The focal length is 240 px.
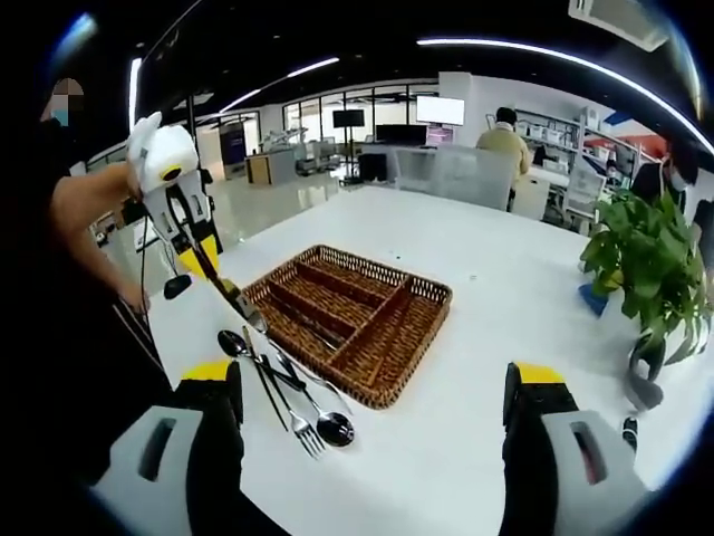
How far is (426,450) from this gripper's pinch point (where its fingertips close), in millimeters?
221

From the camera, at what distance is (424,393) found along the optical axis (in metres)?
0.305

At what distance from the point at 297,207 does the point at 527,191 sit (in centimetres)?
331.5

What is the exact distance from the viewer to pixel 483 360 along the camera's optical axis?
1.148 ft

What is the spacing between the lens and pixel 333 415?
260 millimetres

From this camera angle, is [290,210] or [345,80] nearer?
[290,210]

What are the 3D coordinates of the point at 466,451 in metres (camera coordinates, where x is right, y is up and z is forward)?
(0.128, -0.251, 0.213)

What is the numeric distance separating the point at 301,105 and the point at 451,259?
687.4 centimetres

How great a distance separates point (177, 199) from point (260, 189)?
5.260m

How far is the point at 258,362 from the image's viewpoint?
0.346 meters

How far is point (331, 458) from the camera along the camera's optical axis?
0.704 feet

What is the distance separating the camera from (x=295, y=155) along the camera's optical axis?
16.915 ft

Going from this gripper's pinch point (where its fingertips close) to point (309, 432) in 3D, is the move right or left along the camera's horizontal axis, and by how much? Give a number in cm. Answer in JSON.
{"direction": "left", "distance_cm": 9.1}

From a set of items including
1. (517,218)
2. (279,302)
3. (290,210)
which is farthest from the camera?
(290,210)

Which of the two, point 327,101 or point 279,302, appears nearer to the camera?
point 279,302

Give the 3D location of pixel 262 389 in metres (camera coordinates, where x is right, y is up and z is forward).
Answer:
(-0.167, -0.200, 0.300)

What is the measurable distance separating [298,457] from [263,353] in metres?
0.201

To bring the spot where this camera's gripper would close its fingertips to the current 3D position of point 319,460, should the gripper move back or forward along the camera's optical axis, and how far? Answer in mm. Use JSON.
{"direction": "forward", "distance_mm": 82}

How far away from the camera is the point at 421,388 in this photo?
1.025ft

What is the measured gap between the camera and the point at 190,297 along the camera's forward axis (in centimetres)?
48.4

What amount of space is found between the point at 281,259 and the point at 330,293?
225mm

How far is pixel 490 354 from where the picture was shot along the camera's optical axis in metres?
0.357

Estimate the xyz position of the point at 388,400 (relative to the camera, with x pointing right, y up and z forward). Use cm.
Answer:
(2.6, -18.6, 27.4)

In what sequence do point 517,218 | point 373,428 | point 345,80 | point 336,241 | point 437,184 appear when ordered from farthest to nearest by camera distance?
point 345,80, point 437,184, point 517,218, point 336,241, point 373,428

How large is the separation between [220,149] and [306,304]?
6.956m

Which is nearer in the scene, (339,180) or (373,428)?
(373,428)

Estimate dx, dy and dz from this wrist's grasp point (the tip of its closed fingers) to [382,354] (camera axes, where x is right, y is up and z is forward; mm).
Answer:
(9, -96, 232)
